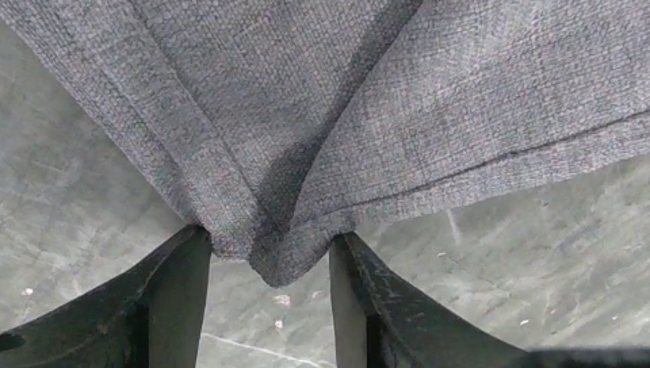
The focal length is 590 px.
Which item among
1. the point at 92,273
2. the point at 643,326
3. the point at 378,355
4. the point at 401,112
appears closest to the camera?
the point at 378,355

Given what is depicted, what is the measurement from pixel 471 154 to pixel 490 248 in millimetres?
60

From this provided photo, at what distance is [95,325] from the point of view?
0.080 m

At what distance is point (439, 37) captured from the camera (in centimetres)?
11.5

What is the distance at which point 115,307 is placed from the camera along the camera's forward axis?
8.7cm

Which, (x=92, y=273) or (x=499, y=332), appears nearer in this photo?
(x=92, y=273)

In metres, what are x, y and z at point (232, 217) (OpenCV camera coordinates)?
(-0.023, 0.008, 0.142)

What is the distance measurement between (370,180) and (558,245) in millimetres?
91

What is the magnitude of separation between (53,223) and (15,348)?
73mm

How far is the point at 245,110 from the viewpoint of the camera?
0.122 meters

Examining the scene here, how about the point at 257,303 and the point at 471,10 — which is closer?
the point at 471,10

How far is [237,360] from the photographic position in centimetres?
19.9

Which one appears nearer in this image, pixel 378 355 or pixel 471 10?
pixel 378 355

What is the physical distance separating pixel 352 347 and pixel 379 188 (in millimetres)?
51

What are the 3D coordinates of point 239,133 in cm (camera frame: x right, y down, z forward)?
(-1.9, -1.1, 12.6)

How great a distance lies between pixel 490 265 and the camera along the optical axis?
0.637ft

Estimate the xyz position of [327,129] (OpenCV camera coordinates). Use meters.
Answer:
(0.000, -0.012, 0.131)

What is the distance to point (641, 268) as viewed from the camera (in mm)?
221

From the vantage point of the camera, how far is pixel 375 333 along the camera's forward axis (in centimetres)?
8.1

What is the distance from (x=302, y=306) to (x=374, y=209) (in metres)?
0.057

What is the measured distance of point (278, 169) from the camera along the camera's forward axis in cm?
13.7

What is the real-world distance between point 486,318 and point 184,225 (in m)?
0.126

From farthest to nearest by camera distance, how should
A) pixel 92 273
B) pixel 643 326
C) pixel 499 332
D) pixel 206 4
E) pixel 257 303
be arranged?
pixel 643 326, pixel 499 332, pixel 257 303, pixel 92 273, pixel 206 4
